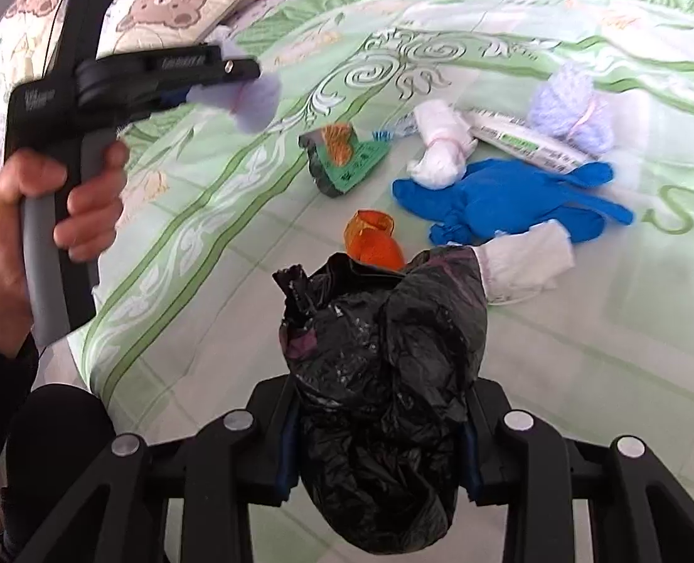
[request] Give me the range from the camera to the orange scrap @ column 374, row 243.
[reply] about 0.244 meters
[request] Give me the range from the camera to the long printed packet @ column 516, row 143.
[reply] about 0.269 meters
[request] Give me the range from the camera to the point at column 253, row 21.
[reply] about 0.711 meters
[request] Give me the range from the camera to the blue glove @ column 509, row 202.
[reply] about 0.216 meters
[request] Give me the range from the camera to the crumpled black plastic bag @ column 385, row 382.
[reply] about 0.093 meters
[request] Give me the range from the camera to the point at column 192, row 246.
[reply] about 0.352 meters
